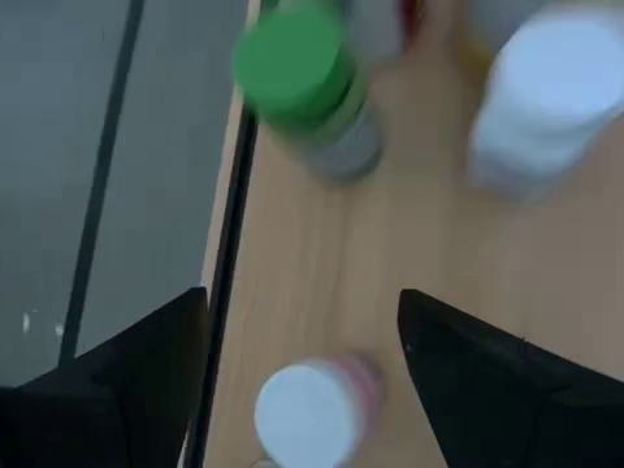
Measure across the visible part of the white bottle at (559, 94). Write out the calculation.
Physical span ≈ 4.0 cm
Edges: (509, 40), (597, 134)
Apparent span = sqrt((597 - 509)^2 + (134 - 40)^2) = 129 px
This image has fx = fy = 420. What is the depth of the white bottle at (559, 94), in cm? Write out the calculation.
Depth = focal length * physical span / apparent span = 420 * 4.0 / 129 = 13.0 cm
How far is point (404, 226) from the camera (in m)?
0.219
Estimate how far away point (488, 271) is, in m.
0.201
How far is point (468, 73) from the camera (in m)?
0.218
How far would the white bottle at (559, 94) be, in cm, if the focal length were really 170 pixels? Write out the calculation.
Depth = focal length * physical span / apparent span = 170 * 4.0 / 129 = 5.3 cm
